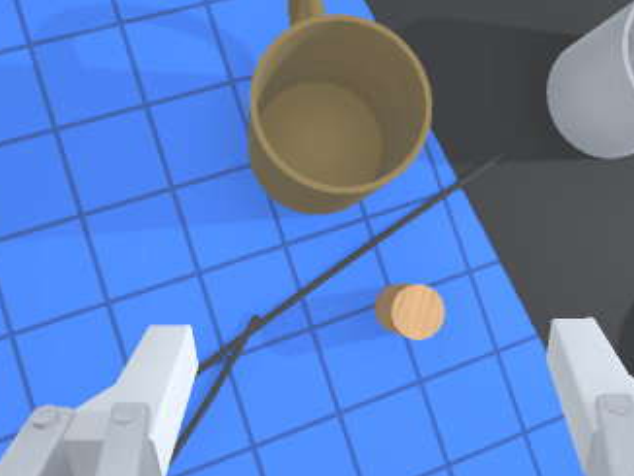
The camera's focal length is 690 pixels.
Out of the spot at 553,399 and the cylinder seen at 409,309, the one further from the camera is the spot at 553,399.
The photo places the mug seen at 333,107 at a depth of 39.5 centimeters.
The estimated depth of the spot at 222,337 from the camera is 38.6 centimeters.
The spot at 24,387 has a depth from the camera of 37.4 centimeters.
